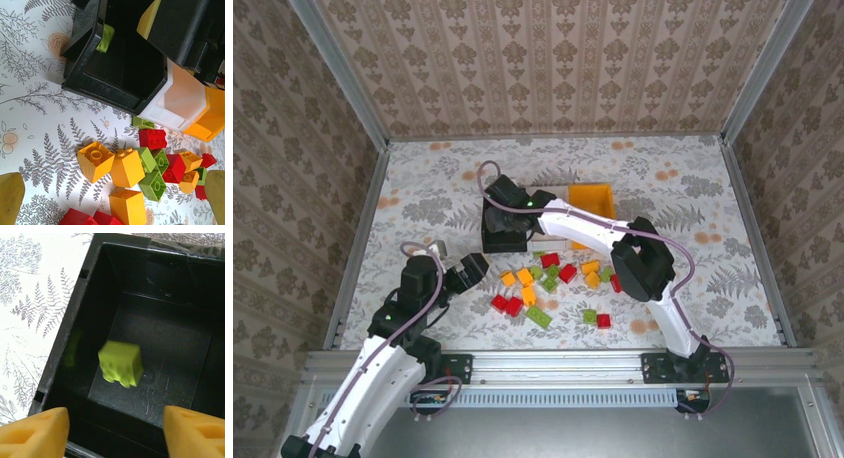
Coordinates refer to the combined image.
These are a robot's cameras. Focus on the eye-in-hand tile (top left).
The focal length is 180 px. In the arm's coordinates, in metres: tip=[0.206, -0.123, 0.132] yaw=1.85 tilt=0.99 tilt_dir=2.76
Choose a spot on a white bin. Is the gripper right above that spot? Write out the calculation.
White bin: pixel (179, 100)
Spot straight below the gripper: (30, 173)
Error right in the picture ≈ 0.250 m
Error up in the picture ≈ 0.121 m
Picture right, in the arm's axes = (cos(yaw), sin(yaw)) = (cos(1.85), sin(1.85)) = (-0.276, 0.961)
Picture up, in the arm's axes = (-sin(yaw), cos(yaw)) = (-0.961, -0.276)
Move = error right · picture right + error up · picture up = 0.250 · (-0.276, 0.961) + 0.121 · (-0.961, -0.276) = (-0.185, 0.207) m
New position = tip + move = (0.206, -0.123) + (-0.185, 0.207) = (0.021, 0.084) m
Length of the move = √((-0.185)² + 0.207²) = 0.278 m
Lined up (within 0.02 m)? 0.278 ≥ 0.02, so no
